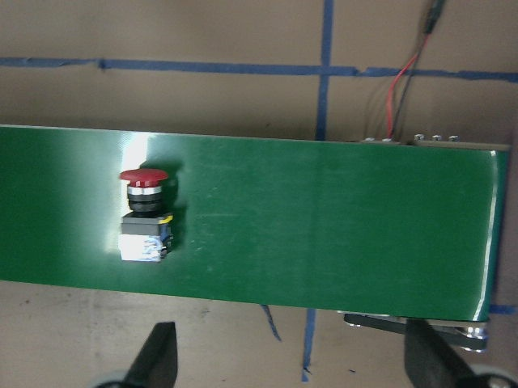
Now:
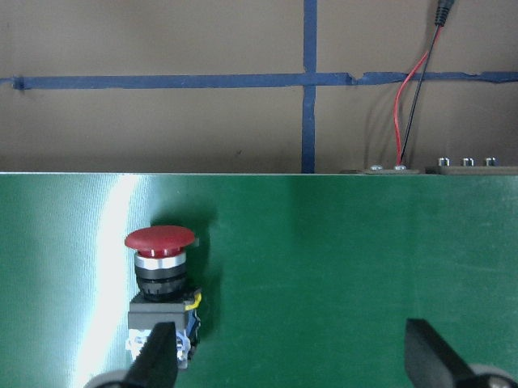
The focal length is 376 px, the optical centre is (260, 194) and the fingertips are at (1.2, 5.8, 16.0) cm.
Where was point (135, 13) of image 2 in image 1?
[191, 13]
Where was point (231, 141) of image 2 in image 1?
[262, 116]
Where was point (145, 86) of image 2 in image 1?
[198, 70]
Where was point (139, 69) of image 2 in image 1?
[193, 57]
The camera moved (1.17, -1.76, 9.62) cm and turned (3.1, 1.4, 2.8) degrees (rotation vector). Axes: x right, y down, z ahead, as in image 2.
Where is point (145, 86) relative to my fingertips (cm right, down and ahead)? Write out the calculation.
In image 1: (198, 70)
Lens distortion: small
Corrected for the turn = (198, 70) rotated by (-3.1, -1.4, -2.8) degrees = (184, 95)
Parallax in x = 184 - 145 = 39 px
Pixels from centre = 184 - 260 = -76 px
Depth = (focal length * move right - pixels from centre * move ahead) / parallax = (376 * 1.17 - (-76) * 9.62) / 39 = (439.92 - (-731.12)) / 39 = 1171.04 / 39 = 30.0 cm
Right of the camera = (x - centre x) * depth / focal length = (145 - 260) * 30.0 / 376 = -9.2 cm
Down from the camera = (y - centre y) * depth / focal length = (86 - 194) * 30.0 / 376 = -8.6 cm
Offset = (right, down, depth) - fingertips = (-9.2, -8.6, 30.0) - (1.2, 5.8, 16.0) = (-10.4, -14.4, 14.0) cm
Between the fingers? no
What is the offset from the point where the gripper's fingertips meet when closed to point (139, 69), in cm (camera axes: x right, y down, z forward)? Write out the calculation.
In image 1: (193, 57)
Lens distortion: small
Corrected for the turn = (193, 57) rotated by (-3.1, -1.4, -2.8) degrees = (179, 83)
Parallax in x = 179 - 139 = 40 px
Pixels from centre = 179 - 260 = -81 px
Depth = (focal length * move right - pixels from centre * move ahead) / parallax = (376 * 1.17 - (-81) * 9.62) / 40 = (439.92 - (-779.22)) / 40 = 1219.14 / 40 = 30.5 cm
Right of the camera = (x - centre x) * depth / focal length = (139 - 260) * 30.5 / 376 = -9.8 cm
Down from the camera = (y - centre y) * depth / focal length = (69 - 194) * 30.5 / 376 = -10.1 cm
Offset = (right, down, depth) - fingertips = (-9.8, -10.1, 30.5) - (1.2, 5.8, 16.0) = (-11.0, -15.9, 14.5) cm
Between the fingers? no
